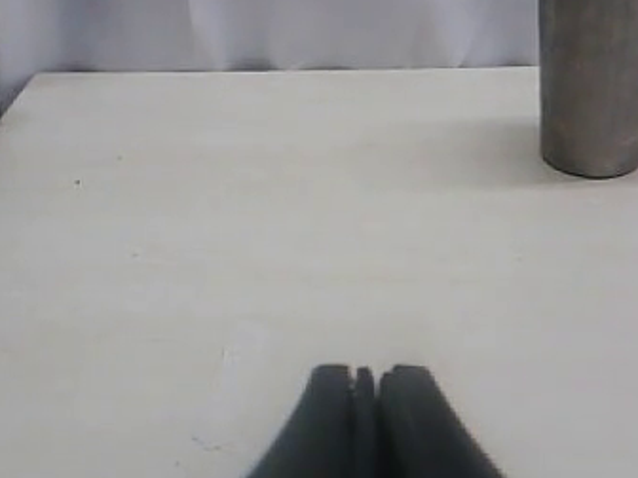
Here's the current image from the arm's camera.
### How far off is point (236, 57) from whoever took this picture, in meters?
0.69 meters.

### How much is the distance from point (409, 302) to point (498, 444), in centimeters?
10 centimeters.

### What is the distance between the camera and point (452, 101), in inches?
25 inches.

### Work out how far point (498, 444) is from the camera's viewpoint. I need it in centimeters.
37 centimeters.

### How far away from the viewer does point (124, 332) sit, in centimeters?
45 centimeters.

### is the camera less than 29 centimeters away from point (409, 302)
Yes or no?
No.

